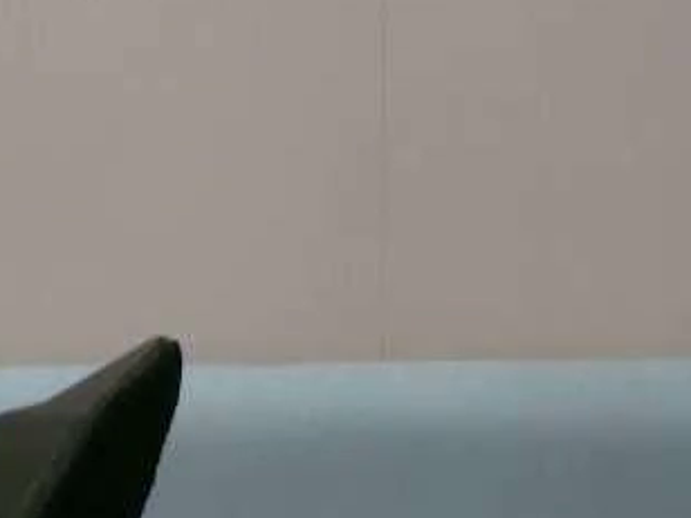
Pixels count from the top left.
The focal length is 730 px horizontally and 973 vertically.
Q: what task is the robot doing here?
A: Can't tell from this frame, as no object is being gripped or worked on.
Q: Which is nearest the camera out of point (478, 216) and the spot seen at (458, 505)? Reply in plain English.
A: The spot seen at (458, 505), I think.
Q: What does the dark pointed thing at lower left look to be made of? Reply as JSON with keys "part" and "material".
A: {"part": "dark pointed thing at lower left", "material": "matte plastic or rubber, by the look of it"}
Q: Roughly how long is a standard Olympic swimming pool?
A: 50 metres
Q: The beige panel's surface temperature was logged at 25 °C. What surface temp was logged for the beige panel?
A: 25 °C
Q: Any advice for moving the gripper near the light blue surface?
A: Approach slowly and keep contact light so the tip doesn't scuff or dent it.
